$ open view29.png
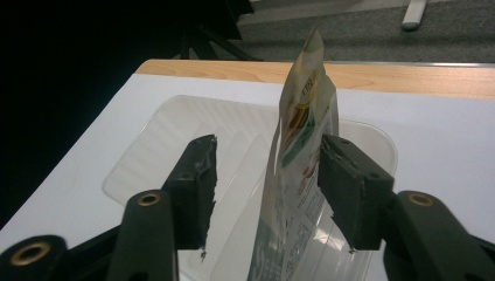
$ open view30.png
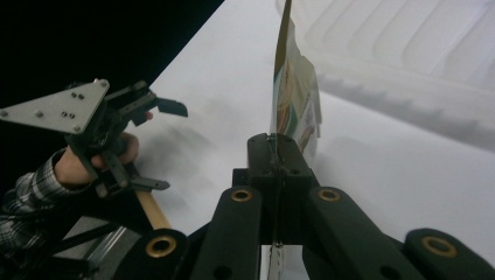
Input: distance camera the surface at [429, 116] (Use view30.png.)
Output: 21.7 cm
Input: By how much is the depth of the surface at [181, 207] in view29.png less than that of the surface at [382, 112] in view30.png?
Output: 16.8 cm
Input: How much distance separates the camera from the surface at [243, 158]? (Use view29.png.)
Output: 25.8 cm
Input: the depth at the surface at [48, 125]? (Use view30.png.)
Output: 23.8 cm
